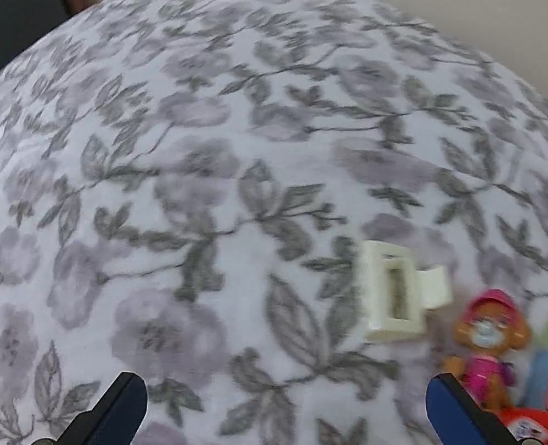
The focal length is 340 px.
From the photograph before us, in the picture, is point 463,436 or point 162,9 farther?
point 162,9

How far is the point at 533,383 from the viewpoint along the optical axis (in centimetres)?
14.9

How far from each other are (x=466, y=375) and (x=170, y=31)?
17.69 inches

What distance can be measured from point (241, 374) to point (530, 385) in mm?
184

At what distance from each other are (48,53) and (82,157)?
0.974 ft

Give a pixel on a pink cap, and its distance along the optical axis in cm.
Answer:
(495, 297), 15.5 cm

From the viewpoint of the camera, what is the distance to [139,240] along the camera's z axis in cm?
21.5

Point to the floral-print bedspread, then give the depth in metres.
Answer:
(196, 133), 0.259 metres

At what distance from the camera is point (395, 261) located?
0.585 feet

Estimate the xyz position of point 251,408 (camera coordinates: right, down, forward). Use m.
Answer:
(-0.013, 0.099, 0.162)

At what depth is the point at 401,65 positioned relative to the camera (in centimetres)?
30.9

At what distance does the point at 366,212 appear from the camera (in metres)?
0.22

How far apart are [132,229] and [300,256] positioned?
0.12 meters

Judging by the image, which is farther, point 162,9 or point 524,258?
point 162,9

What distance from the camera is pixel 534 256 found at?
0.20 meters

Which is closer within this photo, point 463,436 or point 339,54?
point 463,436

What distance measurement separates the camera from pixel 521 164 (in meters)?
0.24

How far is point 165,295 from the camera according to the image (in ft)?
0.64

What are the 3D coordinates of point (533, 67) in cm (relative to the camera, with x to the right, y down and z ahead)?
(32.8, -22.3, 31.3)
